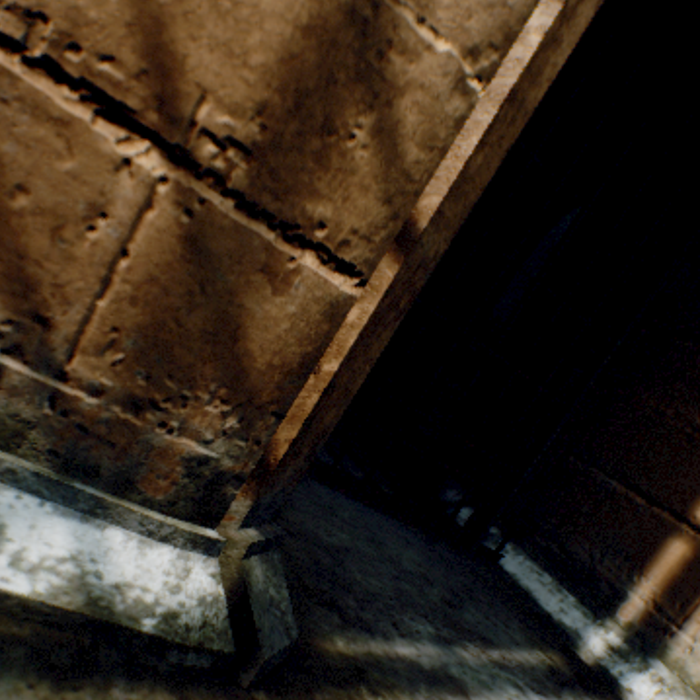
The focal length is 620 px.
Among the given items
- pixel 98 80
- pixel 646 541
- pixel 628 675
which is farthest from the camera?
pixel 646 541

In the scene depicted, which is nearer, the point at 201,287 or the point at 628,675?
the point at 201,287

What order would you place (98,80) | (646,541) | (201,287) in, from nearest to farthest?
(98,80) → (201,287) → (646,541)

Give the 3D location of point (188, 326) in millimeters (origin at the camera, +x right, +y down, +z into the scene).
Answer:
(-222, -26, 852)

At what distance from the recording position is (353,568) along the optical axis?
1.68 metres

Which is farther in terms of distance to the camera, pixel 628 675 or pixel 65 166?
pixel 628 675

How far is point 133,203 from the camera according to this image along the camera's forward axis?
797mm

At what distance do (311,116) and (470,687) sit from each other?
1.26 meters

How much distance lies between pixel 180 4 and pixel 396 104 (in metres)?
0.29

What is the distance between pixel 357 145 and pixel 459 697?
114 cm

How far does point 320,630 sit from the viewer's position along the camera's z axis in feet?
3.99

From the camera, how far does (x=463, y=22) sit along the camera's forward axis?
89 cm

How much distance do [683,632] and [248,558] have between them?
5.93 feet

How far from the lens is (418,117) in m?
0.90

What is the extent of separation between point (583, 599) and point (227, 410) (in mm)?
2047

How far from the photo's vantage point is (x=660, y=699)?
1.93m

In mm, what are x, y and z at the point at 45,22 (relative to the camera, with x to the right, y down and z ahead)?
(-333, -348, 729)

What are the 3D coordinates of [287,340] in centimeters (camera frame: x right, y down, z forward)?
(-9, -1, 91)

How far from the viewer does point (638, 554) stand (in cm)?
232

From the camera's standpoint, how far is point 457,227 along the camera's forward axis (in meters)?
1.05

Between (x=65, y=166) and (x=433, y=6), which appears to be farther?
(x=433, y=6)

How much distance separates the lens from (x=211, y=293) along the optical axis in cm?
85

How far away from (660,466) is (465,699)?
1.54 m
